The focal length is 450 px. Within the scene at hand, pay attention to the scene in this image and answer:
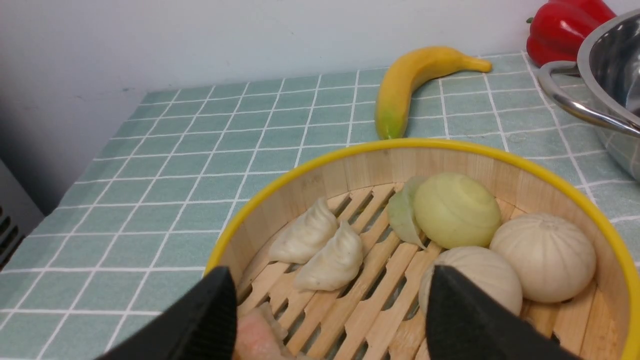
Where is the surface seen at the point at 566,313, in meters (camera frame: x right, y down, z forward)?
(0.131, 0.069, 0.244)

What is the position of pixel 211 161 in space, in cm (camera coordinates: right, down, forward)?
(-11.2, -2.5, 45.7)

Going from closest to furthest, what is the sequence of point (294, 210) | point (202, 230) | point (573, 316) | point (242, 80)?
point (573, 316)
point (294, 210)
point (202, 230)
point (242, 80)

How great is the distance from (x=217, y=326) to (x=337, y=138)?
36.1cm

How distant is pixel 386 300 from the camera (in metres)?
0.275

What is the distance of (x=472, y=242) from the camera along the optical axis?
0.271 meters

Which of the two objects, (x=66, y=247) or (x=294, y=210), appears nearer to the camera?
(x=294, y=210)

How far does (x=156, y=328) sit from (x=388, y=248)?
0.234 m

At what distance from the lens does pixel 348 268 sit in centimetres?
27.6

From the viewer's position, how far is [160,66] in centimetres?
59.1

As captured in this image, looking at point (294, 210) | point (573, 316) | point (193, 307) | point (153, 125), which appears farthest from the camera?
point (153, 125)

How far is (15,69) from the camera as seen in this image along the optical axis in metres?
0.611

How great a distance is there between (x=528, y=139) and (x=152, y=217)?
0.338 metres

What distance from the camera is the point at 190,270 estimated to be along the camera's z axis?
13.60 inches

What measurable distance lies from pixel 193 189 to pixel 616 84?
0.381 m

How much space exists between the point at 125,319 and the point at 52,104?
0.458 metres

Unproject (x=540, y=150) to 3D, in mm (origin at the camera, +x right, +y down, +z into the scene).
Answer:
(184, -30, 382)

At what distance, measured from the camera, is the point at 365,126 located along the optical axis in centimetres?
45.8

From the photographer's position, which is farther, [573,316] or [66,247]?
[66,247]

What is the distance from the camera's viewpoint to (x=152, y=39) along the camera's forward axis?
22.27 inches

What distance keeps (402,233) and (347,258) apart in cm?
4.7

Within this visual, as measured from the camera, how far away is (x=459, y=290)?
0.098m
